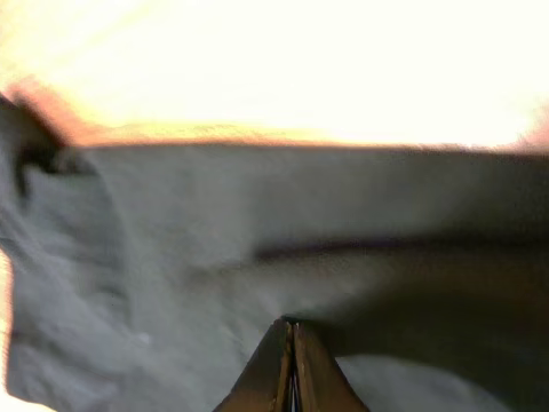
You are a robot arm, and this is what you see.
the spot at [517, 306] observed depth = 9 cm
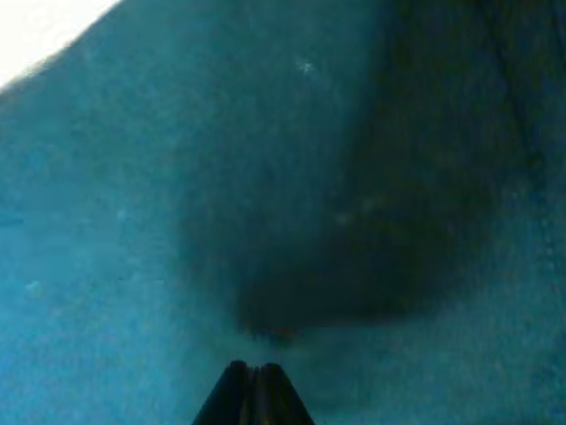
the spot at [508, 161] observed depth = 9 cm
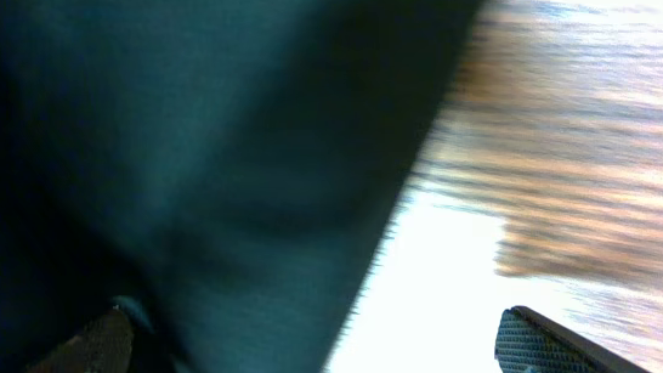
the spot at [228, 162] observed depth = 12 cm
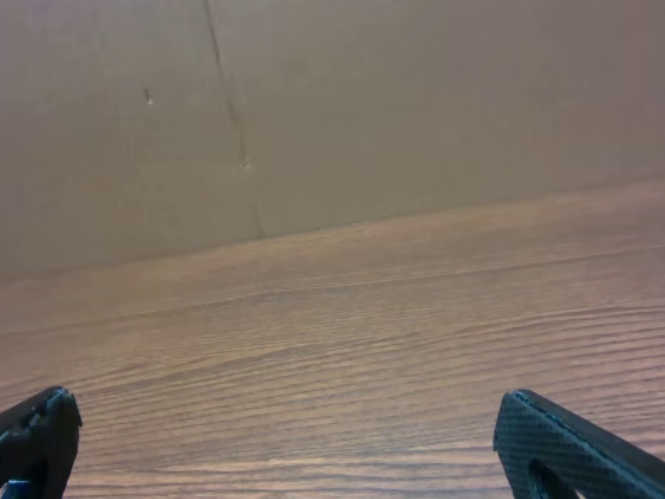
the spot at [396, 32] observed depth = 52 cm
